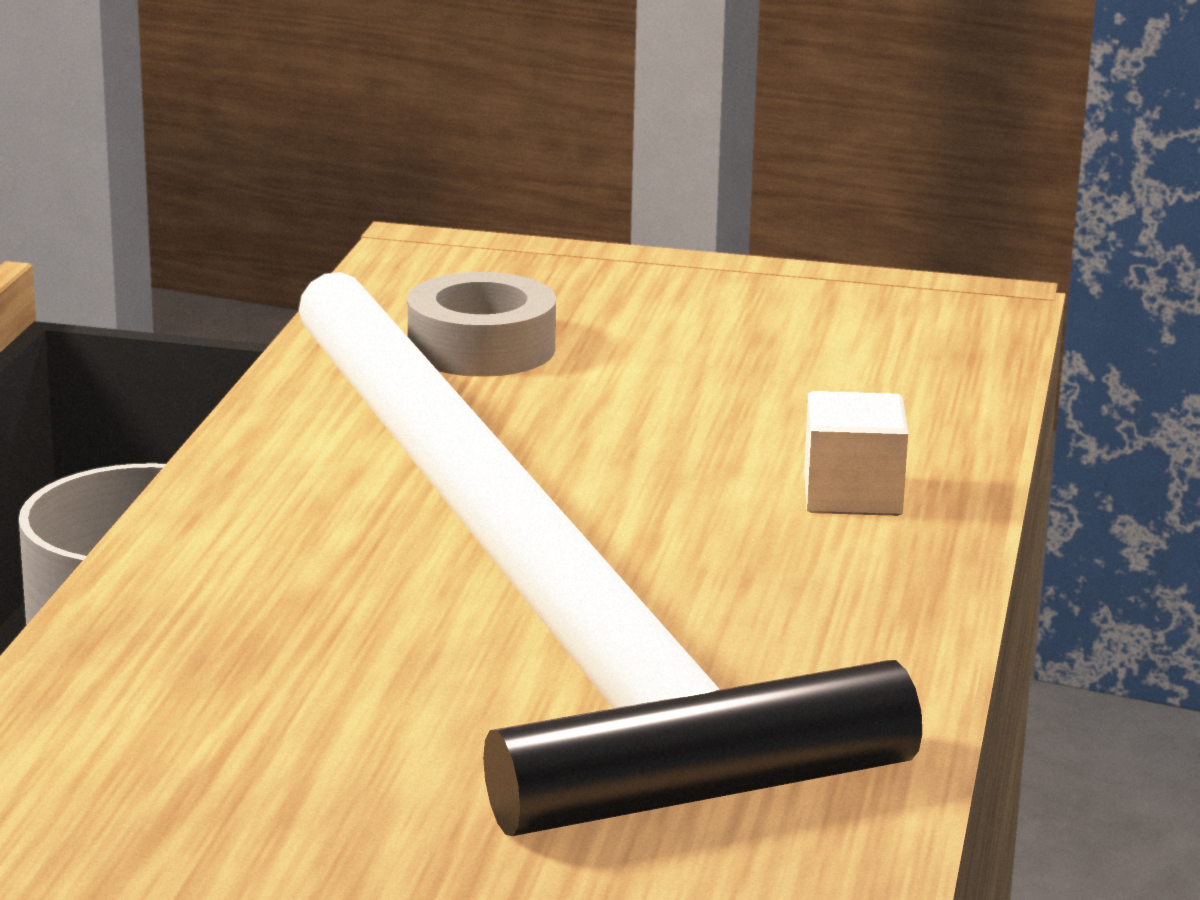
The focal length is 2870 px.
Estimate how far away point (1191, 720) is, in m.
3.39
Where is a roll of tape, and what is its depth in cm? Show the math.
Pixel: (482, 323)
Edge pixels: (407, 324), (555, 324)
Apparent size = 555 - 407 = 148 px
Actual size ~ 5.1 cm
Depth = focal length * actual size / apparent size = 2870 * 5.1 / 148 = 98.9 cm
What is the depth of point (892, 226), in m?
4.14
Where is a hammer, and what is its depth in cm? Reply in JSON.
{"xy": [602, 627], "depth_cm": 76.7}
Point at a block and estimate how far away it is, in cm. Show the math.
Pixel: (855, 453)
Edge pixels: (854, 513), (858, 393)
Apparent size = sqrt((858 - 854)**2 + (513 - 393)**2) = 120 px
Actual size ~ 3.8 cm
Depth = focal length * actual size / apparent size = 2870 * 3.8 / 120 = 90.9 cm
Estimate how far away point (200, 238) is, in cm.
456.6
